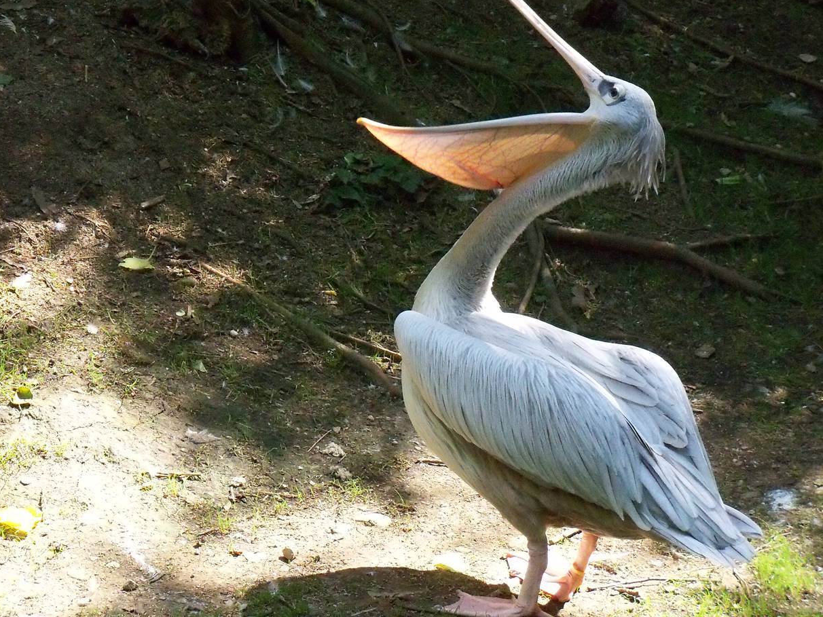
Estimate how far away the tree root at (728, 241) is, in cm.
728.5
